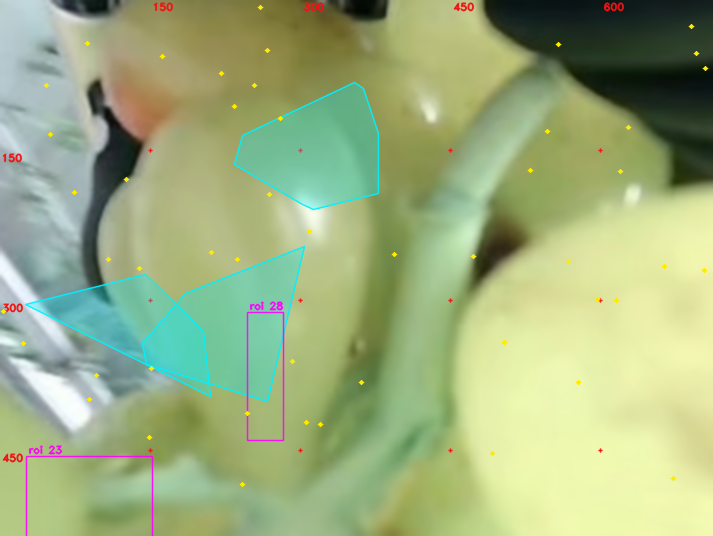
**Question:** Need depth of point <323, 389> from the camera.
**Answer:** 6.6 centimeters

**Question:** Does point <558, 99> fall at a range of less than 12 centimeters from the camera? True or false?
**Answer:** True

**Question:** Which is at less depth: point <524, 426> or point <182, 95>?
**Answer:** Point <524, 426>

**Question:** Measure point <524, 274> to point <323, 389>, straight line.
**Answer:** 2.3 centimeters

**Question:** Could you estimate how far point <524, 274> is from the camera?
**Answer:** 6.6 centimeters

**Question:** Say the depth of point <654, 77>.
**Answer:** 7.1 centimeters

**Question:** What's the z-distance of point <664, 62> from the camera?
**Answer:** 6.6 centimeters

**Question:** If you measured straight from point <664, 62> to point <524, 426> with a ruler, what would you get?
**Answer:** 3.7 centimeters

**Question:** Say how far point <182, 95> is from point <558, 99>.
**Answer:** 5.3 centimeters

